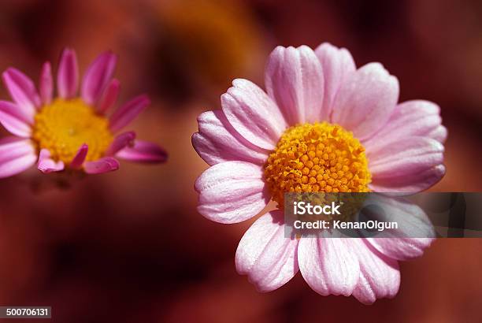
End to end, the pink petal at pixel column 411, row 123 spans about 1.3 centimeters.
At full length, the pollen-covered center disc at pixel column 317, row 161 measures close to 1.6 centimeters.
